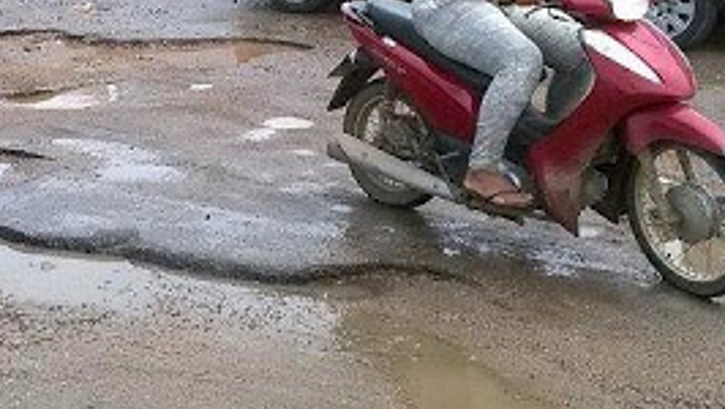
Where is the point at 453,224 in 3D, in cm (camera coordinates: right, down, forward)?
(40, 9, 675)

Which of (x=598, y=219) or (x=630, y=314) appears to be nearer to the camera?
(x=630, y=314)

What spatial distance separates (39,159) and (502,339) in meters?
3.15

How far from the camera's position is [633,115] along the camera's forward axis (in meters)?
5.78

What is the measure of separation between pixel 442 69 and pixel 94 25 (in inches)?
222

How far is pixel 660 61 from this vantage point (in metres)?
5.74

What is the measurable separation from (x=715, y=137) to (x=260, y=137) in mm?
3086

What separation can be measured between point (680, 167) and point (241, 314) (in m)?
1.77

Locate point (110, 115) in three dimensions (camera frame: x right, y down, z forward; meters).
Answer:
(-1.44, -0.50, 8.58)

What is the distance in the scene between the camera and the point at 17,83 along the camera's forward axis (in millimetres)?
9449

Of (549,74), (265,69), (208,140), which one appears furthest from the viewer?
(265,69)

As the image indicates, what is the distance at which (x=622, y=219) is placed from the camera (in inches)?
243

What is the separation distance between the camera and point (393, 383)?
5052 millimetres

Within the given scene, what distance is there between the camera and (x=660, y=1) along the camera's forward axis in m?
10.6

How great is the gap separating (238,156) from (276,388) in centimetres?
292

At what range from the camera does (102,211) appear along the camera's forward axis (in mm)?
6709

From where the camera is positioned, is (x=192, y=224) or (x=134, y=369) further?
(x=192, y=224)

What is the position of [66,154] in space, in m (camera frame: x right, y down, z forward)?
(-1.52, -0.26, 7.73)

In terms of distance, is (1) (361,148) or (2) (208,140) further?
(2) (208,140)

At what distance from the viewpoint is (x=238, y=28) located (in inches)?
447

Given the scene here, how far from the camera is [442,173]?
21.0ft

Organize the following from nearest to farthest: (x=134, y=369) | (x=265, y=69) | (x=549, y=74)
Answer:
(x=134, y=369) → (x=549, y=74) → (x=265, y=69)

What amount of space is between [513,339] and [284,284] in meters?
0.99
